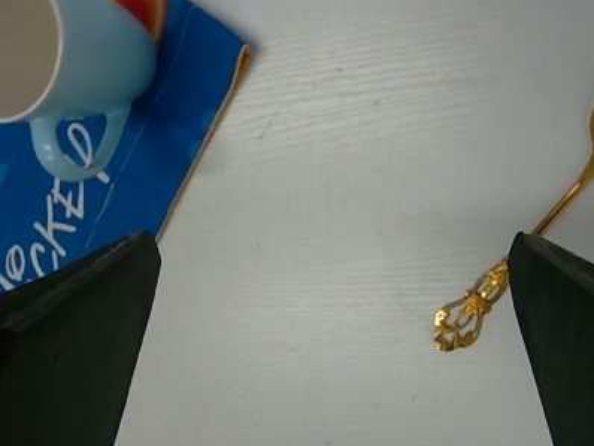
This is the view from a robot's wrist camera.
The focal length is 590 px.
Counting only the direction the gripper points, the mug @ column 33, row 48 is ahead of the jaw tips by 18.2 cm.
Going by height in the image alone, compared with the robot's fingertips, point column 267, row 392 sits lower.
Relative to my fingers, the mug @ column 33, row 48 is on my left.
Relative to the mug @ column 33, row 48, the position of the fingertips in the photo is lower.
